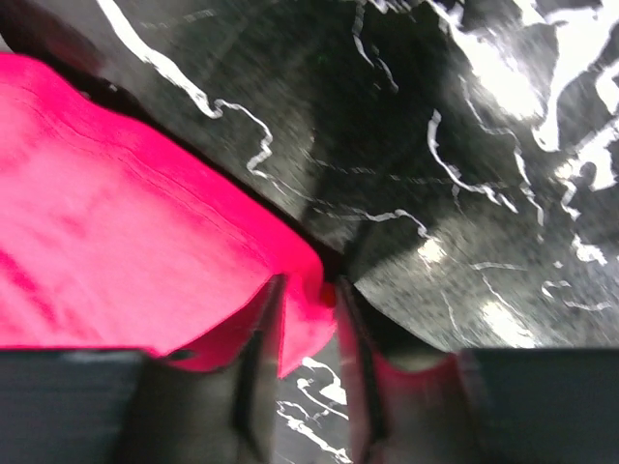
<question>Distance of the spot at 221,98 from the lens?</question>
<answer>roughly 118 millimeters</answer>
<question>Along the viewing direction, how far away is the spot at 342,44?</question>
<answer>roughly 101 millimeters</answer>
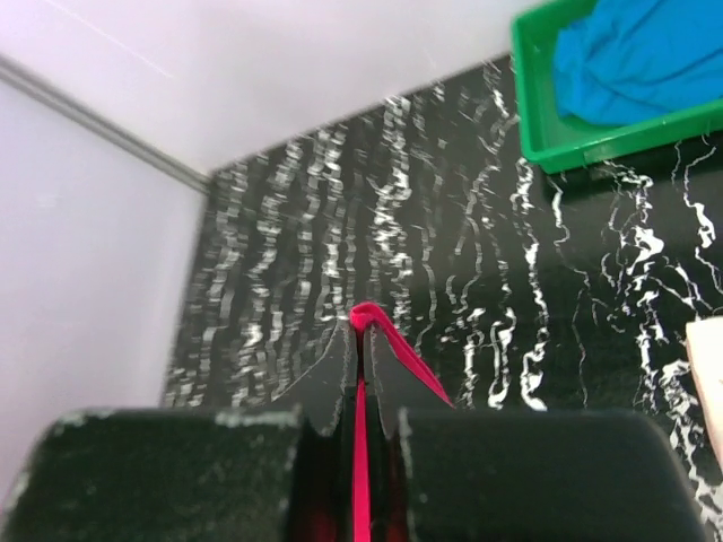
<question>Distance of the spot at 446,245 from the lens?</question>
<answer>roughly 627 millimeters</answer>
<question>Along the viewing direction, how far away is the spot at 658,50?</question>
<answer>roughly 495 millimeters</answer>
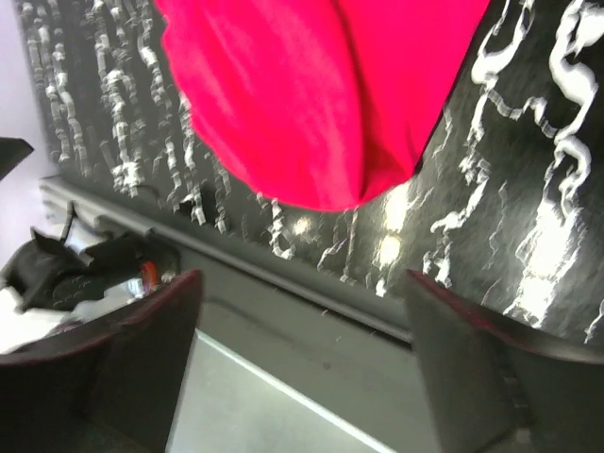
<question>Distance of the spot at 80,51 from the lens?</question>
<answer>roughly 470 millimeters</answer>
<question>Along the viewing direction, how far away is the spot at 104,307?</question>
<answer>roughly 519 millimeters</answer>
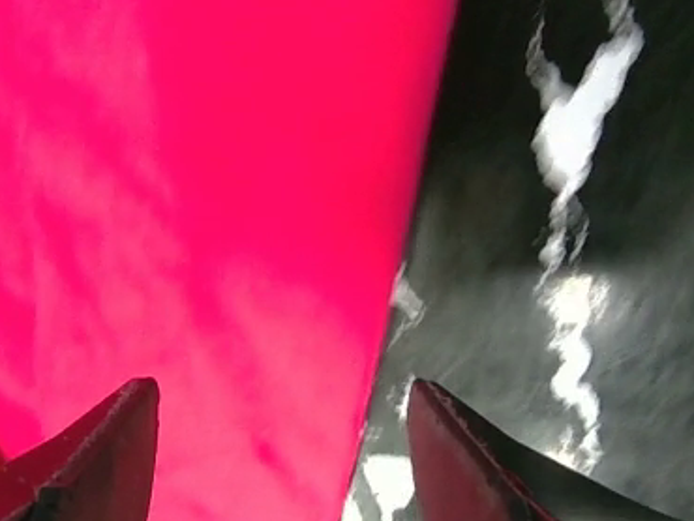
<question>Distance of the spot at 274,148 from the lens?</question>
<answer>roughly 157 millimeters</answer>
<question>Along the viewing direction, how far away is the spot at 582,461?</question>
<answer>roughly 180 millimeters</answer>
